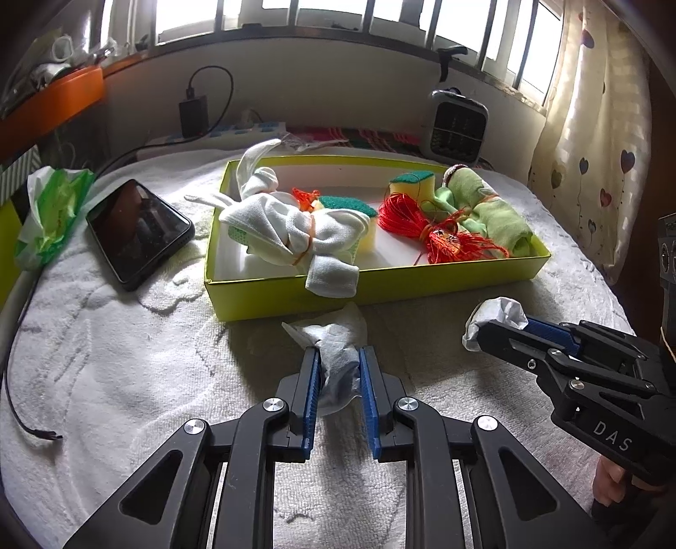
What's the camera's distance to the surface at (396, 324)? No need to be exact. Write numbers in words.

Sixteen centimetres.

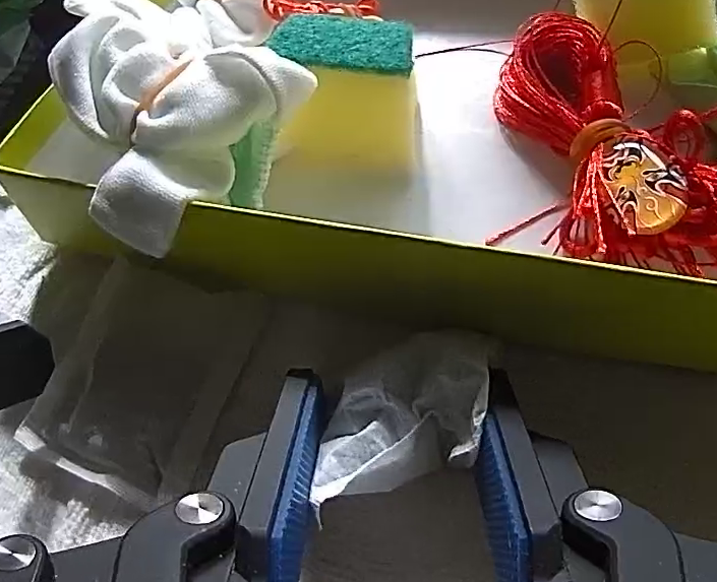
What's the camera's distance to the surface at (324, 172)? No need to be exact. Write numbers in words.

Seventeen centimetres.

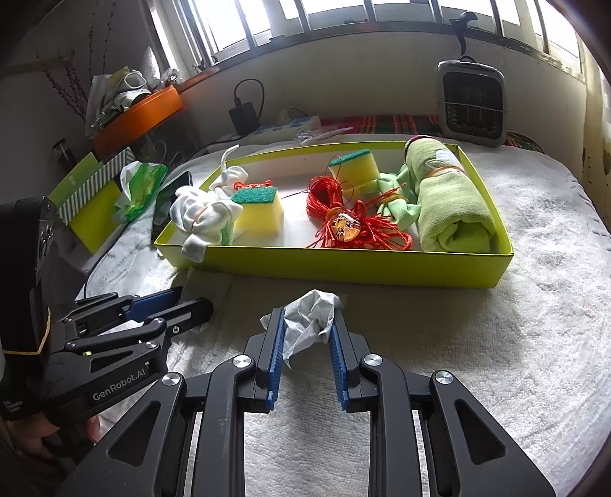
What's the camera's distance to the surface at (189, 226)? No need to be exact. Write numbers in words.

Seventeen centimetres.

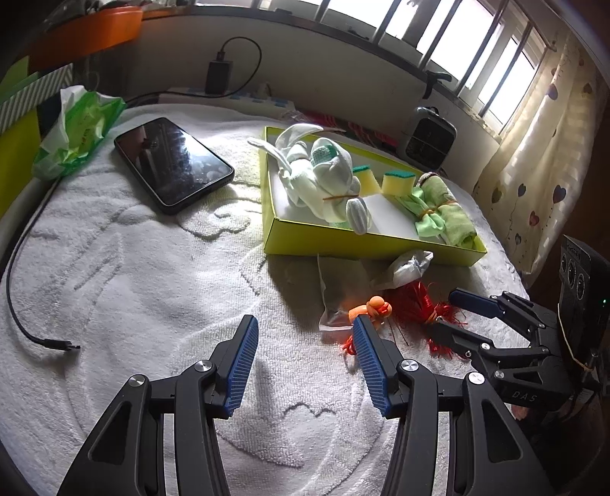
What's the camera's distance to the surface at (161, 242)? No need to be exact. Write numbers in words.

Fifteen centimetres.

